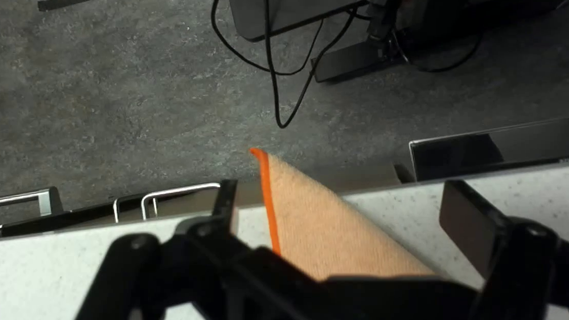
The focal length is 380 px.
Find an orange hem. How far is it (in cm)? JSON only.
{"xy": [266, 185], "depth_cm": 25.1}
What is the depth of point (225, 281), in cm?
9.7
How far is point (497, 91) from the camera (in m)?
1.01
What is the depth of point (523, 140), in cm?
27.2
